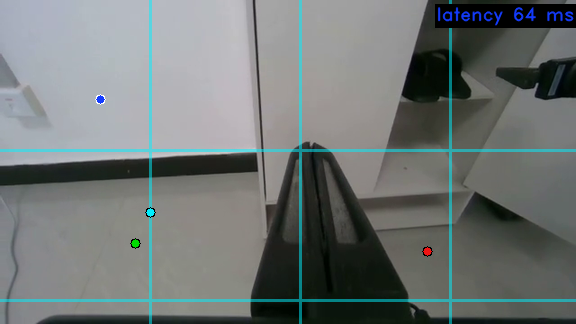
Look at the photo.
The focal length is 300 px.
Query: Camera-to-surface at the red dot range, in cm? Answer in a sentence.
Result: Along the camera's viewing axis, the surface at the red dot is 69.0 centimeters out.
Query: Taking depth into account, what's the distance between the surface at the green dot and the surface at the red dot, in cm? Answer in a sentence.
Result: Between the surface at the green dot and the surface at the red dot, the distance is 69.3 centimeters.
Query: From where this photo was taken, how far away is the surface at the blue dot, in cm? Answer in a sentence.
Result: Along the camera's viewing axis, the surface at the blue dot is 68.3 centimeters out.
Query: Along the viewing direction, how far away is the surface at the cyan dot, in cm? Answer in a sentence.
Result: The surface at the cyan dot sits 74.4 centimeters from the camera.
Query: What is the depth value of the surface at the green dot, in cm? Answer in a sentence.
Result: From where the picture was taken, the surface at the green dot is about 68.4 centimeters away.
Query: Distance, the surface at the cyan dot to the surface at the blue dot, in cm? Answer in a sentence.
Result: The estimated distance from the surface at the blue dot to the surface at the cyan dot is 29.8 centimeters.
